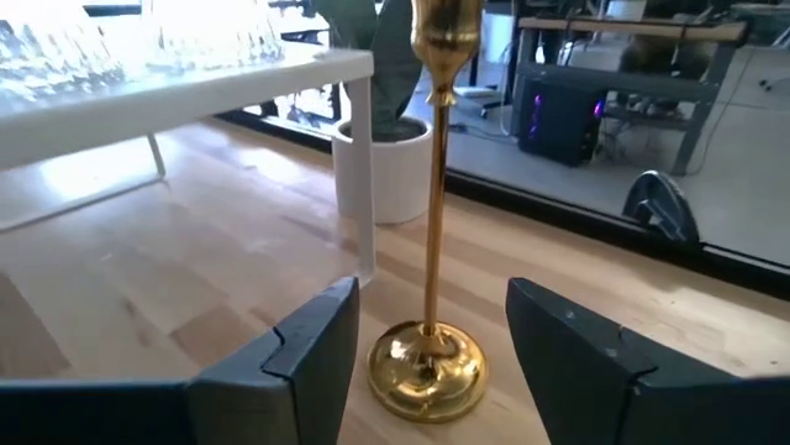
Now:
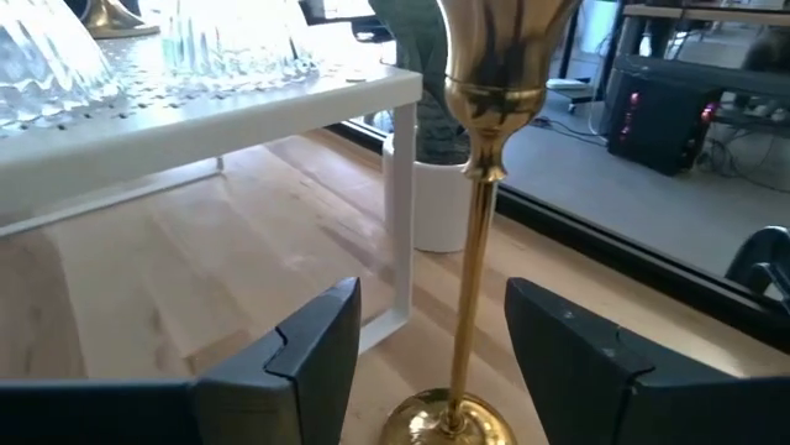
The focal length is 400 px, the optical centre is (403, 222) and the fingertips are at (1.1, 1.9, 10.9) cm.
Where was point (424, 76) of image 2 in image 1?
[373, 54]
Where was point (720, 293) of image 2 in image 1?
[616, 224]
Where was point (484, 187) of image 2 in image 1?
[441, 110]
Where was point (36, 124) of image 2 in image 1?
[43, 90]
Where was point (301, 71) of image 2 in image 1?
[267, 53]
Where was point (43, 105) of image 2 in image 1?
[49, 75]
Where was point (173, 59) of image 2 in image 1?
[151, 46]
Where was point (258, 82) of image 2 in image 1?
[235, 60]
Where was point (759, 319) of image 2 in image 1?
[645, 240]
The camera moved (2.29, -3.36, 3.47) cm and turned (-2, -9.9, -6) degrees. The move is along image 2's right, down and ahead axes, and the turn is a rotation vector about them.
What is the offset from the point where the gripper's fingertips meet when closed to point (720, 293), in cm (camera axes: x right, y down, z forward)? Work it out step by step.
Match in image 1: (616, 224)
Lens distortion: small
With the camera's turn undone = (616, 224) rotated by (2, 9.9, 6) degrees = (714, 238)
Shift in y = 238 - 293 = -55 px
Pixels from centre = 238 - 222 = 16 px
Depth = (focal length * move down - pixels from centre * move ahead) / shift = (400 * (-3.36) - 16 * 3.47) / (-55) = (-1344 - 55.52) / (-55) = -1399.52 / (-55) = 25.4 cm
Right of the camera ~ 20.3 cm
Down from the camera ~ 4.6 cm
From the fingertips = (right, down, depth) - fingertips = (20.3, 4.6, 25.4) - (1.1, 1.9, 10.9) = (19.2, 2.7, 14.5) cm
Would closing now pinch that exact spot? no
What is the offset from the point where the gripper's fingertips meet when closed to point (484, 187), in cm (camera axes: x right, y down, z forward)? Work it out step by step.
Match in image 1: (441, 110)
Lens distortion: small
With the camera's turn undone = (441, 110) rotated by (2, 9.9, 6) degrees = (526, 99)
Shift in y = 99 - 187 = -88 px
Pixels from centre = 99 - 222 = -123 px
Depth = (focal length * move down - pixels from centre * move ahead) / shift = (400 * (-3.36) - (-123) * 3.47) / (-88) = (-1344 - (-426.81)) / (-88) = -917.19 / (-88) = 10.4 cm
Right of the camera = (x - centre x) * depth / focal length = (484 - 403) * 10.4 / 400 = 2.1 cm
Down from the camera = (y - centre y) * depth / focal length = (187 - 222) * 10.4 / 400 = -0.9 cm
From the fingertips = (right, down, depth) - fingertips = (2.1, -0.9, 10.4) - (1.1, 1.9, 10.9) = (1.0, -2.8, -0.5) cm
Would closing now pinch that exact spot? no
